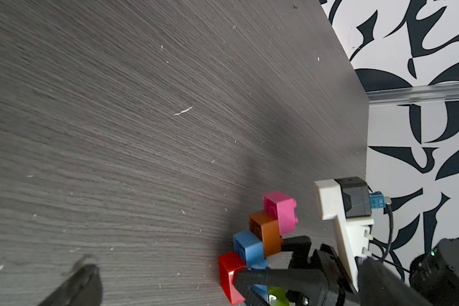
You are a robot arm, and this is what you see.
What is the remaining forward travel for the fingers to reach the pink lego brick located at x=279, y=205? To be level with the pink lego brick located at x=279, y=205, the gripper must still advance 16.8 cm.
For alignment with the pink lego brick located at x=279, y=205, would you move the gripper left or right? The pink lego brick located at x=279, y=205 is positioned to the gripper's right.
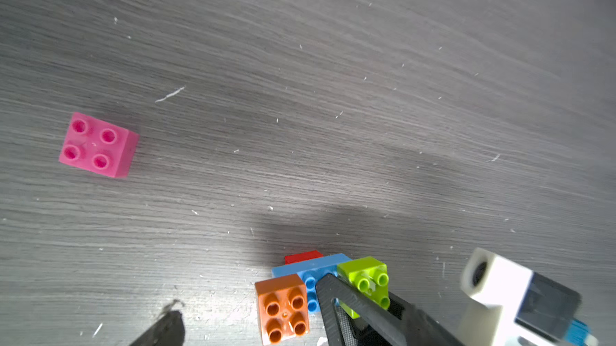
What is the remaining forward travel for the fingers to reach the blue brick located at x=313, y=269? To be level with the blue brick located at x=313, y=269, the gripper must still advance 7.0 cm.
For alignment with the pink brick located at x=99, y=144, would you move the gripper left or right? The pink brick located at x=99, y=144 is positioned to the gripper's left.
